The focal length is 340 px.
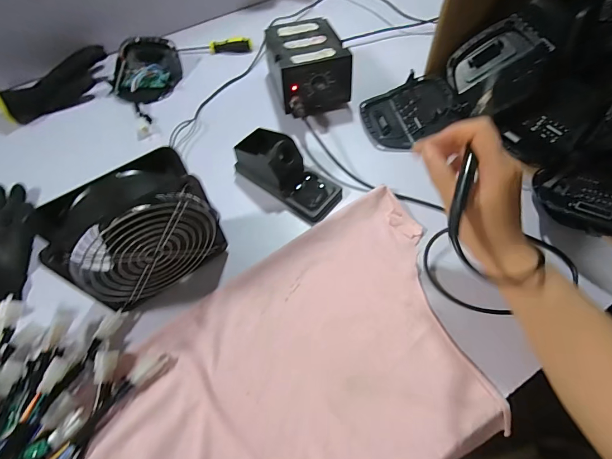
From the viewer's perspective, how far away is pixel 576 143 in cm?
46.1

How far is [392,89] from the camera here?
592mm

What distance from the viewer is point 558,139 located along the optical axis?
479mm

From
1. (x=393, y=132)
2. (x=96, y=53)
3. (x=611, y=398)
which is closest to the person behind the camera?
(x=611, y=398)

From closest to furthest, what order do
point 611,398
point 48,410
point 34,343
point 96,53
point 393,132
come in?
1. point 611,398
2. point 48,410
3. point 34,343
4. point 393,132
5. point 96,53

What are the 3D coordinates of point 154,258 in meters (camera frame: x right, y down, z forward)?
(-0.159, 0.030, 0.361)

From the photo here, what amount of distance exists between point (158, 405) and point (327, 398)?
0.171 meters

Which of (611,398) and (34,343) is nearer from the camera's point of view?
(611,398)

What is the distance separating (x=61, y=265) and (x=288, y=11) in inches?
28.36

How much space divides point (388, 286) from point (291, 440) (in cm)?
19.3

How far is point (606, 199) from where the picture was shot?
0.421 meters

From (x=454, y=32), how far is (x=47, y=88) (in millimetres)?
681

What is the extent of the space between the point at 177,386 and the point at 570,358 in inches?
14.58

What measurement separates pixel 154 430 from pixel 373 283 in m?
0.274

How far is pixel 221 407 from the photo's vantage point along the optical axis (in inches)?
13.53

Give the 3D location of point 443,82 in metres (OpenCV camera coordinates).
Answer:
(0.214, -0.229, 0.534)

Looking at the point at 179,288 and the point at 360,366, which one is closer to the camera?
the point at 360,366

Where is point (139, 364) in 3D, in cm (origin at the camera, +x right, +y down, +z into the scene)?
(-17.7, 14.3, 36.5)

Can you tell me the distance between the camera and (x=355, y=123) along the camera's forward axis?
568 millimetres

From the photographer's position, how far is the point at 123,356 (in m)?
0.370

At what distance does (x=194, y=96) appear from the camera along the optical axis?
2.071ft

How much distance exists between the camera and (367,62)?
25.74 inches

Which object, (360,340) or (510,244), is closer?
(510,244)
